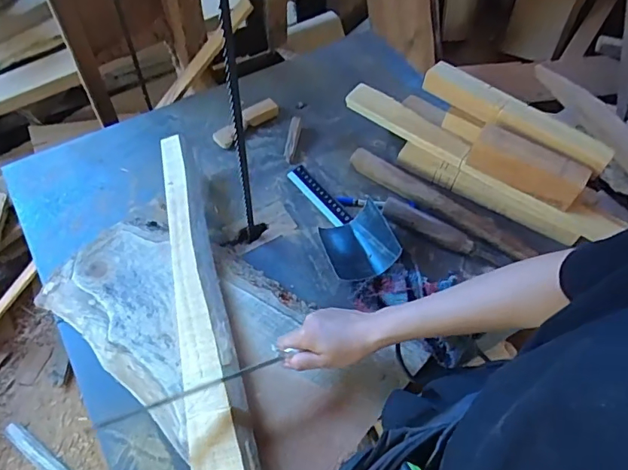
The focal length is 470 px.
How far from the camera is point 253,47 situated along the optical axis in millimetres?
1241

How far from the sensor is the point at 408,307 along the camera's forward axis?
1.606 feet

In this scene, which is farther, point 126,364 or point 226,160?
point 226,160

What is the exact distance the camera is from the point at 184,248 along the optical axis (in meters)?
0.63

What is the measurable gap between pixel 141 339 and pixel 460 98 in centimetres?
58.3

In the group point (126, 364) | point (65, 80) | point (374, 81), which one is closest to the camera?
point (126, 364)

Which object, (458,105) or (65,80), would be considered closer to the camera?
(458,105)

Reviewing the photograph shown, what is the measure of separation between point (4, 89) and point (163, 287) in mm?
1204

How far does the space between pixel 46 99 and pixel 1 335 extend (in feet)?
2.38

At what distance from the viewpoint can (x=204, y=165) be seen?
77.2 cm

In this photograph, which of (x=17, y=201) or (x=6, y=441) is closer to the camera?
(x=17, y=201)

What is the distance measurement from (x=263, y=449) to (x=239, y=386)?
2.98 inches

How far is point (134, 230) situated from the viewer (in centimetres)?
67.5

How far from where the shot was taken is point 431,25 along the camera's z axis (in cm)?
172.4

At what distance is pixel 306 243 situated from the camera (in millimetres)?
710

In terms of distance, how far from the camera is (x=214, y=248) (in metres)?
0.68

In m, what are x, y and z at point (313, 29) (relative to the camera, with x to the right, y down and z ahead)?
(-0.002, -0.645, 1.528)

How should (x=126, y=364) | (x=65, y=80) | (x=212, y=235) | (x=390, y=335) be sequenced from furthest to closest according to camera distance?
(x=65, y=80) > (x=212, y=235) > (x=126, y=364) > (x=390, y=335)

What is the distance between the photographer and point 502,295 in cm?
44.9

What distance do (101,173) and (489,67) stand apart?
5.014 ft

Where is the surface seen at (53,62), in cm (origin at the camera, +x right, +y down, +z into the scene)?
(-77.6, -51.3, 140.8)

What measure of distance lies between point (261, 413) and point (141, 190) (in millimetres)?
414

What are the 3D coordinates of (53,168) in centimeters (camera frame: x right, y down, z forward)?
(-43.4, -11.1, 77.8)
